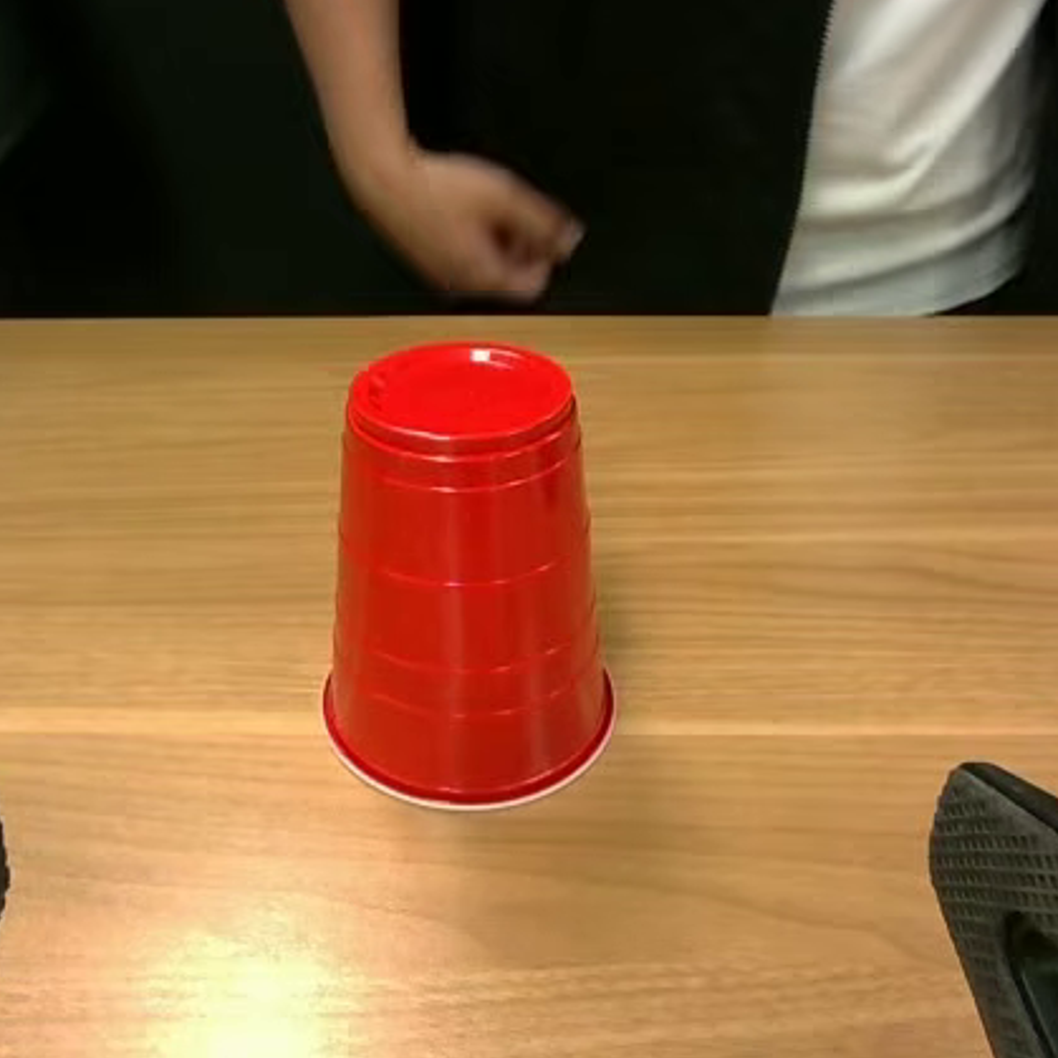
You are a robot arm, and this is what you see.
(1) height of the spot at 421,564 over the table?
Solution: about 7.7 cm
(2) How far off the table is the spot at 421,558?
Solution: about 7.9 cm
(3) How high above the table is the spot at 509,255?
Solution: about 3.0 cm
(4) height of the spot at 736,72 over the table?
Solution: about 13.2 cm
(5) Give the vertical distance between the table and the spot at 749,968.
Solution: about 0.0 cm
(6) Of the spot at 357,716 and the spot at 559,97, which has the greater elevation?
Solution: the spot at 559,97
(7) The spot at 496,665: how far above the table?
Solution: about 4.7 cm
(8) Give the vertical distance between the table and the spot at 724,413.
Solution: about 0.0 cm
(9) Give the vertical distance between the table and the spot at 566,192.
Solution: about 6.0 cm
